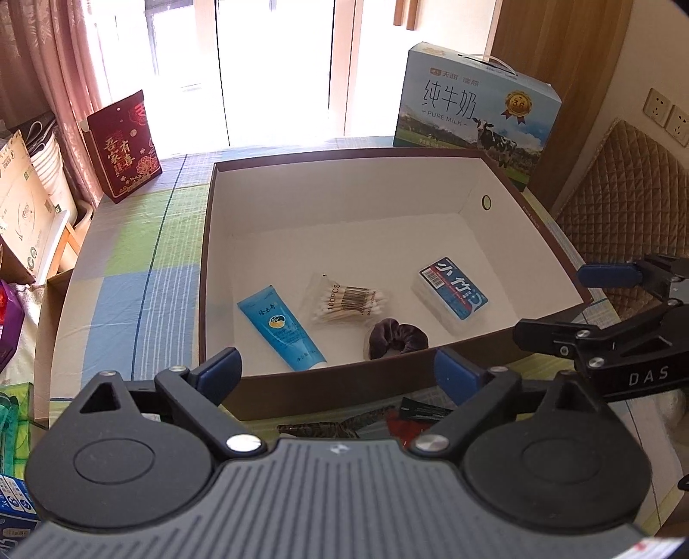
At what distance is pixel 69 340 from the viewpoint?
0.287 meters

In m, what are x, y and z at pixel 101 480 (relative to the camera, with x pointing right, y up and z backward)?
(-0.045, -0.040, -0.039)

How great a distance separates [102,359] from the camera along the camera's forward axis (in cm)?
28.2

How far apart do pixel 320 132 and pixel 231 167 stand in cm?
148.3

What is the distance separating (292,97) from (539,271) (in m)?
1.526

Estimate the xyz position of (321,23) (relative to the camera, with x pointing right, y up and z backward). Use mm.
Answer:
(-80, 1173, -1162)

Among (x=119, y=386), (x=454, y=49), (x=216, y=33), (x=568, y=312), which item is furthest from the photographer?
(x=216, y=33)

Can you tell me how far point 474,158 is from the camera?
378 mm

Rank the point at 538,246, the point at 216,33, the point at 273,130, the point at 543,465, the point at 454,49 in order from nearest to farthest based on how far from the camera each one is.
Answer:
the point at 543,465 < the point at 538,246 < the point at 454,49 < the point at 216,33 < the point at 273,130

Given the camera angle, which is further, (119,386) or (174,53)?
(174,53)

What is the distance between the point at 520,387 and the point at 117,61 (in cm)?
164.9

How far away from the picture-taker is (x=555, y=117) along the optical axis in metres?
0.393

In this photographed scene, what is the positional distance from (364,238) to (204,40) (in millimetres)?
1354

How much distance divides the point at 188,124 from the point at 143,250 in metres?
1.337

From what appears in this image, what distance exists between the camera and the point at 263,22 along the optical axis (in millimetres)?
1101

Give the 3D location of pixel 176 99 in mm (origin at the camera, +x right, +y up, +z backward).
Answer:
(-791, 853, -1261)

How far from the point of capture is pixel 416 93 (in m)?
0.479

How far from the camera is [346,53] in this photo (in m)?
1.290

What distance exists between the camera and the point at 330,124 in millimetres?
1596

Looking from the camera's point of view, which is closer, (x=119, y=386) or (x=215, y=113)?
(x=119, y=386)

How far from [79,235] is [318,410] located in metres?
1.398

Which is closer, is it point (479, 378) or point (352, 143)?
point (479, 378)

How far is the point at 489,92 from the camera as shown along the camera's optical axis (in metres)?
0.421
